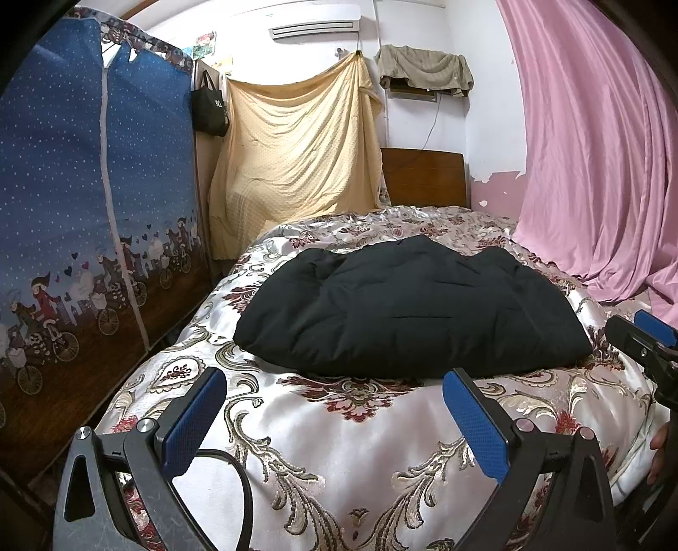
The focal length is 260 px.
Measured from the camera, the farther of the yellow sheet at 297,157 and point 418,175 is point 418,175.
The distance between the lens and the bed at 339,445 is 0.155 m.
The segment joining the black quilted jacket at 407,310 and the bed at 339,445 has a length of 0.175 m.
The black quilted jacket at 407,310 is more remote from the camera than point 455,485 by 0.163 m.
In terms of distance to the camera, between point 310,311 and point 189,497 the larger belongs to point 310,311.
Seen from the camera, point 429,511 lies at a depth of 0.115 m.
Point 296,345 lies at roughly 0.276 m from the camera.
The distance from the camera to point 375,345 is 0.272 m.
